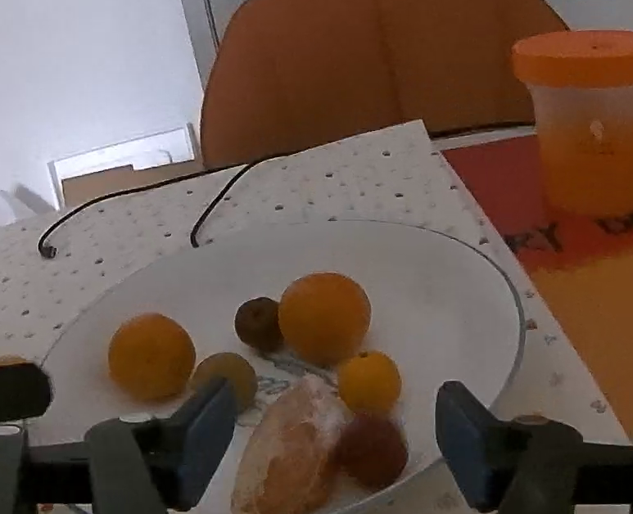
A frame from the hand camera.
(1) How far away from the viewer does the reddish fruit near 372,450 sit? Tell me briefly.
Solution: 20.2 cm or so.
(2) How far does the white plate near 480,270 lie from the point of view of this shot? Tell me briefly.
Solution: Around 25.8 cm.
(3) camera to the point at 400,358 distance pls
Tell me briefly.
Solution: About 26.2 cm from the camera.
(4) The point at 551,373: more than 10 cm from the lens or not? Write 1 for yes and 0 for no.
Solution: 1
(5) Who's farther from the camera here, the point at 481,482 or the point at 97,70? Answer in a sentence.
Solution: My answer is the point at 97,70.
